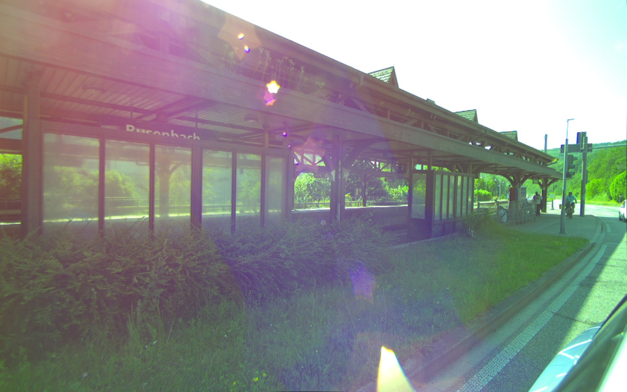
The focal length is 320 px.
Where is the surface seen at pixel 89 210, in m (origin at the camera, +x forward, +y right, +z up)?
(17.39, -11.81, -0.92)

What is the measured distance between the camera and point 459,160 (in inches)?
568

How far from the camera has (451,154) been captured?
1183cm

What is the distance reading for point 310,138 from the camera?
8500 mm

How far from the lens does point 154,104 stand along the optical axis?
5250 millimetres

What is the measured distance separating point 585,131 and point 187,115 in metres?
31.2

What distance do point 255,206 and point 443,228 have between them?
785 cm

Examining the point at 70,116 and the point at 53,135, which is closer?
the point at 53,135

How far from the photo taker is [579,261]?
731cm

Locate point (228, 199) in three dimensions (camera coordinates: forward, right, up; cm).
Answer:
(525, -131, -11)

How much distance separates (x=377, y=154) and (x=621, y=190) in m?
99.7

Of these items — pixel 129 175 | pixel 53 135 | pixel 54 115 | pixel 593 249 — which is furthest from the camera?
pixel 593 249

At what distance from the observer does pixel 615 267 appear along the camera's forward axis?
22.6ft

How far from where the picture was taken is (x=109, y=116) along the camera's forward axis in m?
6.27

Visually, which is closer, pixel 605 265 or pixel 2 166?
pixel 605 265

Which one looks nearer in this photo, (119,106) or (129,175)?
(129,175)

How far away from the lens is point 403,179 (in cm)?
5484

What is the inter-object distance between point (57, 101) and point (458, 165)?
15361 mm

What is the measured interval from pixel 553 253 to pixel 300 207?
21617 mm

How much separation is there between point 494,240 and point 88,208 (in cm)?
1893

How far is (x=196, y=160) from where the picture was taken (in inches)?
191

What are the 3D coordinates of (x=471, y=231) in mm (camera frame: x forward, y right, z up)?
(10463, 5218, -1203)

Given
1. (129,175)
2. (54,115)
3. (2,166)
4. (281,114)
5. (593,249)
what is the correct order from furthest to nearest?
1. (2,166)
2. (593,249)
3. (54,115)
4. (281,114)
5. (129,175)
